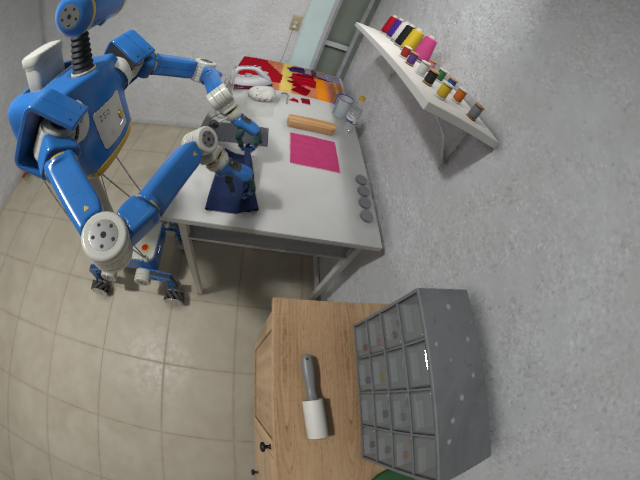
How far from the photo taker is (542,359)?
0.315 metres

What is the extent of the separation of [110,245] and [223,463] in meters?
1.284

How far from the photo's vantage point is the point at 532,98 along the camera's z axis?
37.3cm

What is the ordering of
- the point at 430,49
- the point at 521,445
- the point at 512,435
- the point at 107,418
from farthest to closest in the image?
the point at 107,418 → the point at 430,49 → the point at 512,435 → the point at 521,445

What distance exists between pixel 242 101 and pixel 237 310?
1.144m

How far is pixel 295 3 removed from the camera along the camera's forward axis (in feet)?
3.987

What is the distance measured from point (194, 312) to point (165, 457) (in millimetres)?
866

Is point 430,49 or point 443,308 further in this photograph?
point 430,49

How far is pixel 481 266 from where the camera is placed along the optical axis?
1.707 feet

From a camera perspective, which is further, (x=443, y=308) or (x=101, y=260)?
(x=443, y=308)

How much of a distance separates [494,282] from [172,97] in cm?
249.4

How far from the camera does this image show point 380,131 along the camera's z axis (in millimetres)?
1105

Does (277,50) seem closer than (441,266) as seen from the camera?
No

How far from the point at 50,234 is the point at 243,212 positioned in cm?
170.6

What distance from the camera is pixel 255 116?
1.086 metres

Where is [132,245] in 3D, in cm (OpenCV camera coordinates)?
(-36.4, 1.1, 40.4)

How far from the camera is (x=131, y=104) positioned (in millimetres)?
1679

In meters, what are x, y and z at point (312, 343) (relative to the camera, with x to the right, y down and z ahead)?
(-0.020, 0.277, 0.646)

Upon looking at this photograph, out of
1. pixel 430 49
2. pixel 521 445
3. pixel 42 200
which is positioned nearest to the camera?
pixel 521 445

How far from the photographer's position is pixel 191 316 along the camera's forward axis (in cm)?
126.9

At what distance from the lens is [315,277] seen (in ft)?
4.639

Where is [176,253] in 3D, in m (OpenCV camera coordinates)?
(-0.897, 0.084, 1.422)

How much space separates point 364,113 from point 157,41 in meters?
1.724
